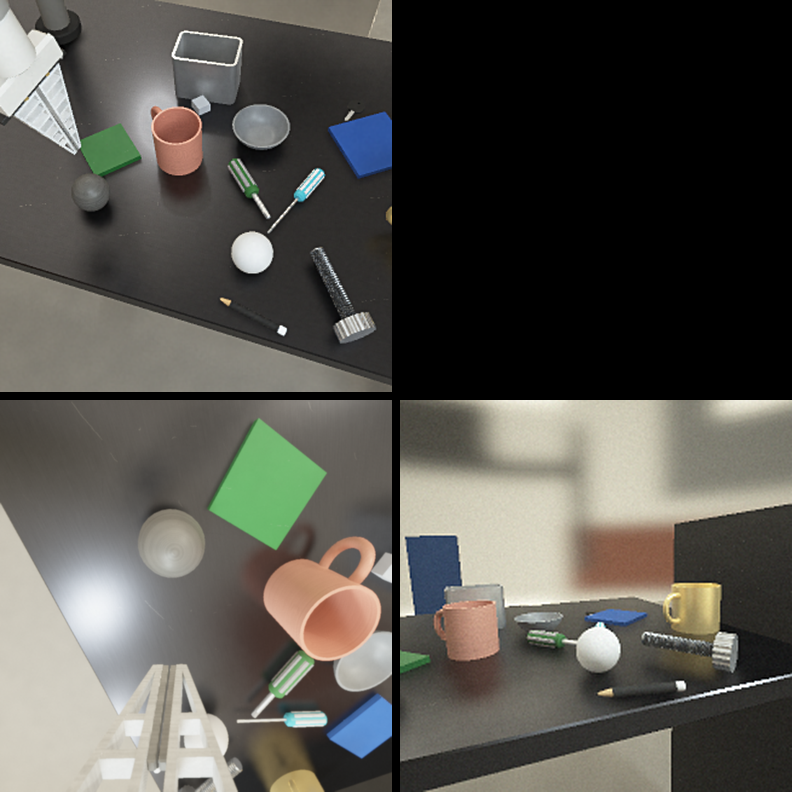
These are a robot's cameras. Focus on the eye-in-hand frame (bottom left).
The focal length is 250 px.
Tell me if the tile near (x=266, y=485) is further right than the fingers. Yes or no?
Yes.
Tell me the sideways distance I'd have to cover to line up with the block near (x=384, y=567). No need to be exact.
23 cm to the right.
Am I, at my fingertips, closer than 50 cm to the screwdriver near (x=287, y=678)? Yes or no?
Yes.
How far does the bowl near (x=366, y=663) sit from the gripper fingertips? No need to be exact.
35 cm.
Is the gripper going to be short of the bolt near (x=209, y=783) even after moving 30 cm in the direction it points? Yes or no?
No.
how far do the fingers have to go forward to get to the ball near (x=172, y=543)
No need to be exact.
10 cm.
